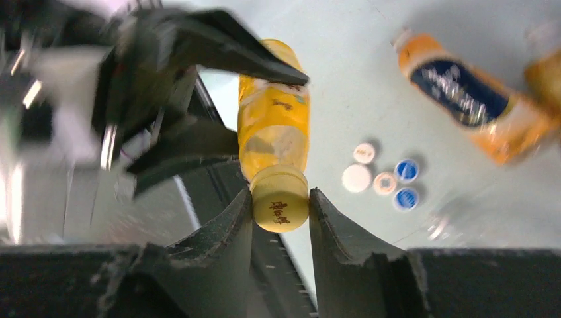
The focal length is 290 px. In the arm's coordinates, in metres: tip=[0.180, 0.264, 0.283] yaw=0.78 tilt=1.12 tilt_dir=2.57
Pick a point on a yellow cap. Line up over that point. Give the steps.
Yellow cap: at (279, 182)
Where the gripper would land: (281, 193)
Error right in the image ≈ 0.006 m
Error up in the image ≈ 0.004 m
Image right, in the arm's axes = (cos(yaw), sin(yaw)) = (cos(0.78), sin(0.78)) = (0.711, 0.703)
Image up, in the arm's axes = (-sin(yaw), cos(yaw)) = (-0.703, 0.711)
Move = error right * image right + error up * image up = 0.006 * (0.711, 0.703) + 0.004 * (-0.703, 0.711) = (0.001, 0.007) m
Goal = tip + move = (0.180, 0.264) + (0.001, 0.007) = (0.181, 0.271) m
Distance to move = sqrt(0.001^2 + 0.007^2) = 0.007 m
Lined up before moving (within 0.02 m)? 0.007 < 0.02, so yes
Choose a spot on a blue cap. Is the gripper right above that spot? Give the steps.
Blue cap: at (405, 171)
Where the gripper would land: (281, 193)
Error right in the image ≈ 0.058 m
Error up in the image ≈ 0.042 m
Image right, in the arm's axes = (cos(yaw), sin(yaw)) = (cos(0.78), sin(0.78)) = (0.711, 0.703)
Image up, in the arm's axes = (-sin(yaw), cos(yaw)) = (-0.703, 0.711)
Move = error right * image right + error up * image up = 0.058 * (0.711, 0.703) + 0.042 * (-0.703, 0.711) = (0.012, 0.071) m
Goal = tip + move = (0.180, 0.264) + (0.012, 0.071) = (0.192, 0.335) m
Distance to move = sqrt(0.012^2 + 0.071^2) = 0.072 m
Lined up (within 0.02 m)? 0.072 >= 0.02, so no
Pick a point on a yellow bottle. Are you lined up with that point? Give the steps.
Yellow bottle: at (273, 117)
Where the gripper would land: (281, 193)
Error right in the image ≈ -0.010 m
Error up in the image ≈ 0.047 m
Image right, in the arm's axes = (cos(yaw), sin(yaw)) = (cos(0.78), sin(0.78)) = (0.711, 0.703)
Image up, in the arm's axes = (-sin(yaw), cos(yaw)) = (-0.703, 0.711)
Move = error right * image right + error up * image up = -0.010 * (0.711, 0.703) + 0.047 * (-0.703, 0.711) = (-0.040, 0.026) m
Goal = tip + move = (0.180, 0.264) + (-0.040, 0.026) = (0.140, 0.290) m
Distance to move = sqrt((-0.040)^2 + 0.026^2) = 0.048 m
Lined up (within 0.02 m)? 0.048 >= 0.02, so no
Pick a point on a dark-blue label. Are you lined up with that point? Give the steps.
Dark-blue label: at (475, 105)
Where the gripper would land: (281, 193)
Error right in the image ≈ 0.137 m
Error up in the image ≈ 0.106 m
Image right, in the arm's axes = (cos(yaw), sin(yaw)) = (cos(0.78), sin(0.78)) = (0.711, 0.703)
Image up, in the arm's axes = (-sin(yaw), cos(yaw)) = (-0.703, 0.711)
Move = error right * image right + error up * image up = 0.137 * (0.711, 0.703) + 0.106 * (-0.703, 0.711) = (0.023, 0.172) m
Goal = tip + move = (0.180, 0.264) + (0.023, 0.172) = (0.203, 0.436) m
Distance to move = sqrt(0.023^2 + 0.172^2) = 0.174 m
Lined up (within 0.02 m)? 0.174 >= 0.02, so no
